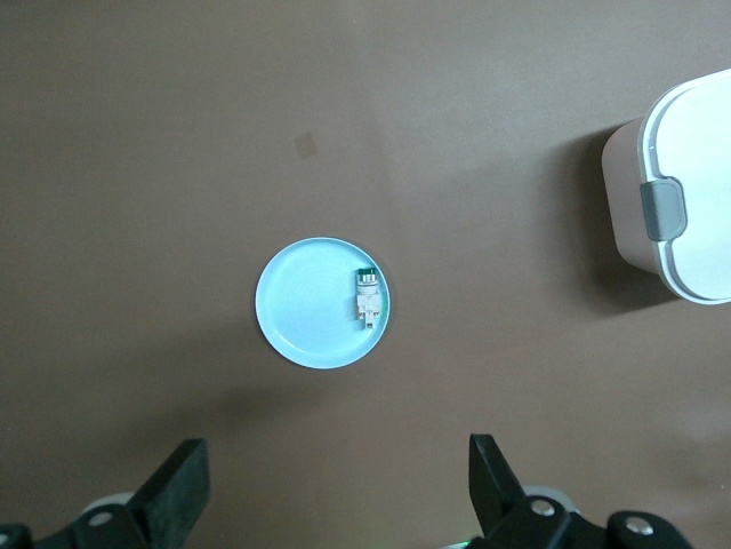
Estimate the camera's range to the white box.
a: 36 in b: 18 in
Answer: b
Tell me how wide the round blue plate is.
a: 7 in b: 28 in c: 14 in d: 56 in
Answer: a
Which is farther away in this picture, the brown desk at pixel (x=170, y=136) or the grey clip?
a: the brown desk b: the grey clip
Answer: a
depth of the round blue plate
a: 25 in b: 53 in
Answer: a
